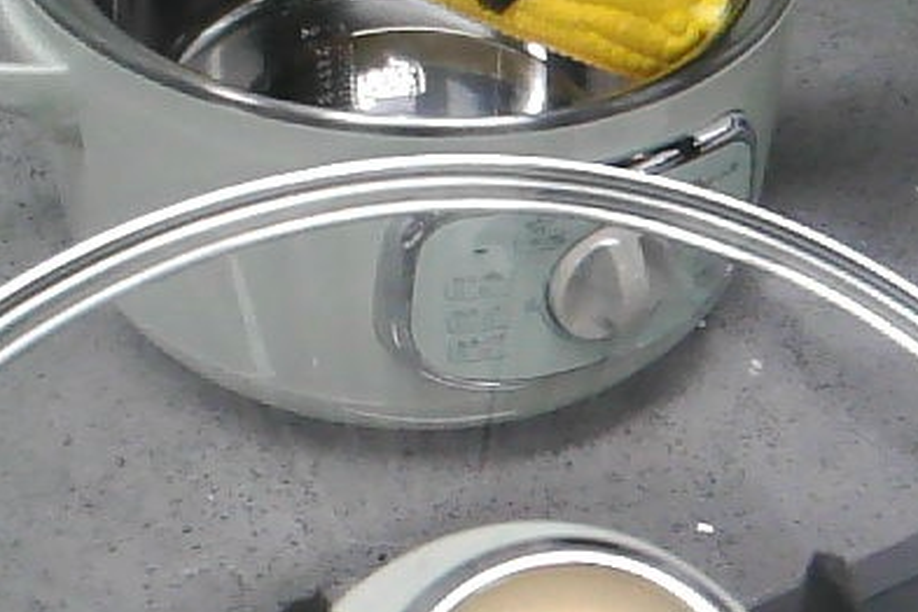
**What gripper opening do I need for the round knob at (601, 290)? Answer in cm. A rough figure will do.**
3cm.

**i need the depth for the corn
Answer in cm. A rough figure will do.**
34cm.

